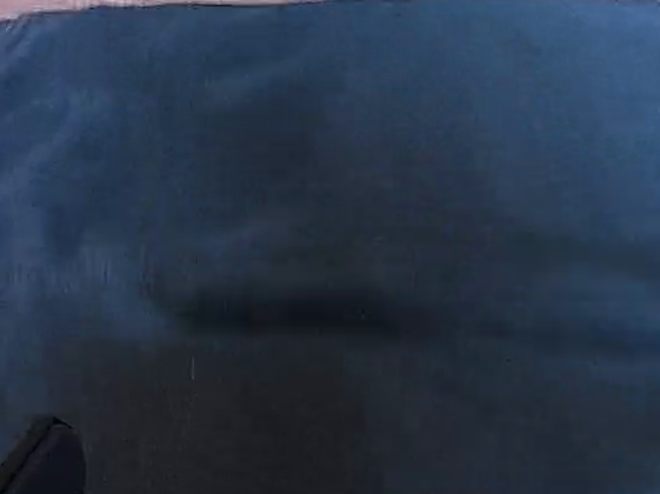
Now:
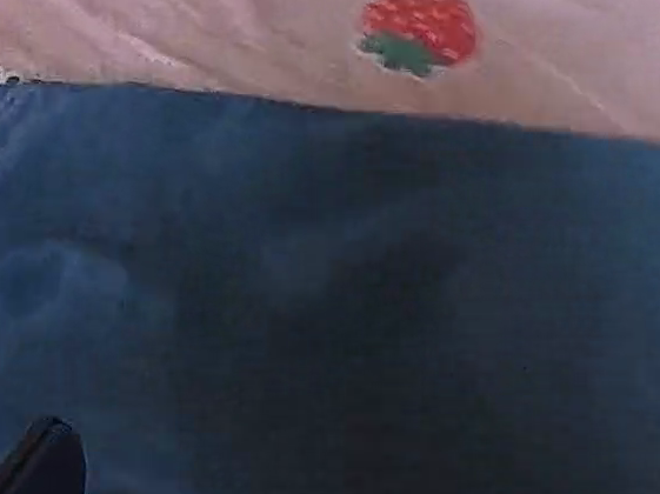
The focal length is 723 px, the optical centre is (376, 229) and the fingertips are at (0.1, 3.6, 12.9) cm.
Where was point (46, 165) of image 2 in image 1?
[42, 59]
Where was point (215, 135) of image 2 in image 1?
[166, 23]
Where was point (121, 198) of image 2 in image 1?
[104, 62]
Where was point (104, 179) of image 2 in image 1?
[83, 60]
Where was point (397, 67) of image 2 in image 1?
out of view
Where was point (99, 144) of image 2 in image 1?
[80, 39]
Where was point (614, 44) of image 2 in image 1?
out of view
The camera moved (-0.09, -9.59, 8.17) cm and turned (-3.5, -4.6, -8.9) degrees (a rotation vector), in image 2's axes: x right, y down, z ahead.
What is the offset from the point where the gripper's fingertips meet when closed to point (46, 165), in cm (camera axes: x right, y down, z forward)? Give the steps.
Same point in image 1: (42, 59)
Lens distortion: too large to triangulate
Depth by eye: about 21.7 cm
Right of the camera: about -10.7 cm
Down from the camera: about -2.1 cm
From the fingertips = (right, down, depth) - fingertips = (-10.7, -2.1, 21.7) - (0.1, 3.6, 12.9) = (-10.8, -5.7, 8.8) cm
Would closing now pinch that exact spot? no
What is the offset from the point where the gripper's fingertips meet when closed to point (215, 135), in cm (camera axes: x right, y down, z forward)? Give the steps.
Same point in image 1: (166, 23)
Lens distortion: too large to triangulate
Depth by eye: about 23.8 cm
Right of the camera = (x - centre x) * depth / focal length = (215 - 376) * 23.8 / 723 = -5.3 cm
Down from the camera = (y - centre y) * depth / focal length = (135 - 229) * 23.8 / 723 = -3.1 cm
From the fingertips = (right, down, depth) - fingertips = (-5.3, -3.1, 23.8) - (0.1, 3.6, 12.9) = (-5.4, -6.7, 10.9) cm
Would closing now pinch that exact spot? no
